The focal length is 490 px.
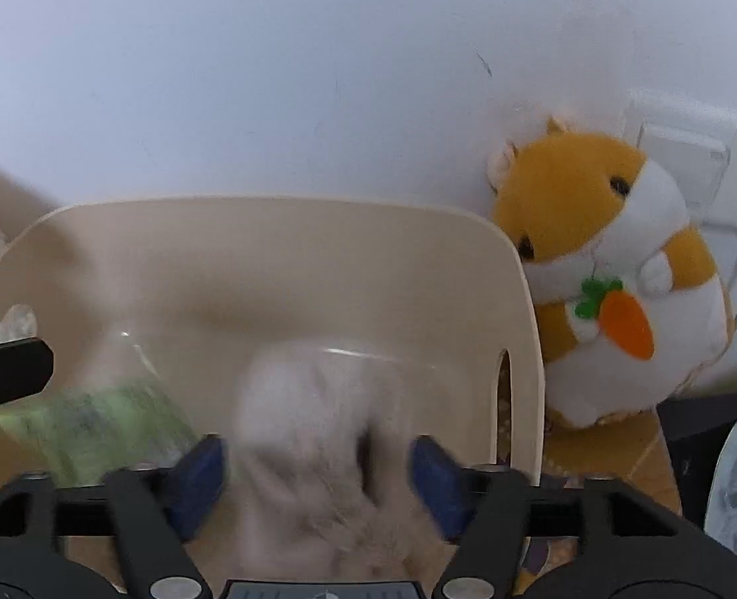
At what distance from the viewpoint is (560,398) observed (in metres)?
0.276

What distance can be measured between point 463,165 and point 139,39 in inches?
8.03

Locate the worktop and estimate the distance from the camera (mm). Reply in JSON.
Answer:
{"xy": [595, 450], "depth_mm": 289}

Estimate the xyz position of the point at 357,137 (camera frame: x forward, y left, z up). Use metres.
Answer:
(0.282, 0.005, 0.095)

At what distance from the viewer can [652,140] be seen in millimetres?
267

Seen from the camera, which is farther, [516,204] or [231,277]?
[231,277]

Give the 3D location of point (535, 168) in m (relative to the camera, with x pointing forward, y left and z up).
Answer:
(0.245, -0.088, 0.069)

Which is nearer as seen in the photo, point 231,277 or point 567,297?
point 567,297

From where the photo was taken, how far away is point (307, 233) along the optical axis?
0.283 metres

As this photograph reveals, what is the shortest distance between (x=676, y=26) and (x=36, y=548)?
1.129 ft

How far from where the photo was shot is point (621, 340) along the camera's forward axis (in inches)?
9.38

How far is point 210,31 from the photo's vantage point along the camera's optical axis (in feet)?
0.761

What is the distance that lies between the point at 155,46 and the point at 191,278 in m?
0.153

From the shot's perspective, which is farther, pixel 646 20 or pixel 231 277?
pixel 231 277

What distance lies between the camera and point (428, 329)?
0.997 feet

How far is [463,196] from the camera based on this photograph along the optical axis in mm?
309

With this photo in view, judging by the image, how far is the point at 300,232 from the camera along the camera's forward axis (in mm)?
283

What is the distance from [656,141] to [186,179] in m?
0.302
